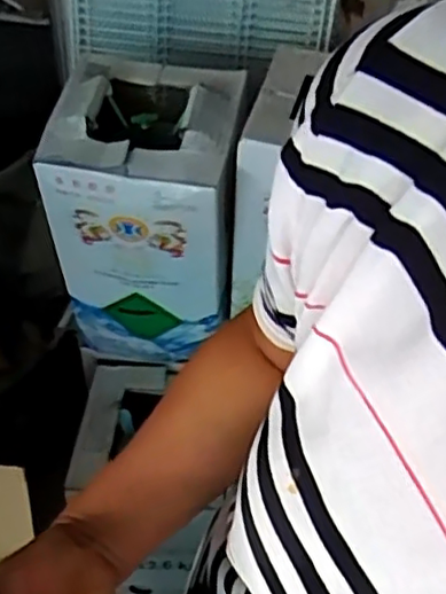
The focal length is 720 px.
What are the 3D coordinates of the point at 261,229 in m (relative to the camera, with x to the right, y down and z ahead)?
(0.057, -0.094, 1.052)

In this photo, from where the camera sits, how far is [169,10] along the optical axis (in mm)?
1299

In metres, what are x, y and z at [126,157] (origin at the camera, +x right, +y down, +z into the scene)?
(-0.123, -0.176, 0.956)

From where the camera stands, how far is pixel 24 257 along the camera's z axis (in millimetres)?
1484

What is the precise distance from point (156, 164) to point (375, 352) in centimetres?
73.3

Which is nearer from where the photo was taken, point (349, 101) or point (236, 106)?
point (349, 101)

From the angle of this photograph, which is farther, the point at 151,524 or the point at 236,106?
the point at 236,106

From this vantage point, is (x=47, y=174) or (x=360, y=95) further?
(x=47, y=174)

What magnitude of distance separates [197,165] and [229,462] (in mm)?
549

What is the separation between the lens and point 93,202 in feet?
3.181

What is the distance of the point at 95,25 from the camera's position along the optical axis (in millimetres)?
1312

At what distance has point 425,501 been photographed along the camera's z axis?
24.2cm

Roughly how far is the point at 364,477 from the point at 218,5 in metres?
1.154

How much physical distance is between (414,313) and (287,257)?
0.085 m

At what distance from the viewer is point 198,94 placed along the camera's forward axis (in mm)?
1000

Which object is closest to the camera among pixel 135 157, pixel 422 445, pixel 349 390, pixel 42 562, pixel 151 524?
pixel 422 445

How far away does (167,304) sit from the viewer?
112.7 cm

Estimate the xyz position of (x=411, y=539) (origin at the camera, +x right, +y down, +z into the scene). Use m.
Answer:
(0.067, 0.086, 0.246)

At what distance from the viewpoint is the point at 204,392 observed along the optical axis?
0.473 meters

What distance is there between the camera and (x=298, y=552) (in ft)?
0.931

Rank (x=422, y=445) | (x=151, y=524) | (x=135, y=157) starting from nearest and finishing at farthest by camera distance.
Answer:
(x=422, y=445)
(x=151, y=524)
(x=135, y=157)

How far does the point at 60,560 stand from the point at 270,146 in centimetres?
62.8

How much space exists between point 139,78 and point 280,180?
2.728 ft
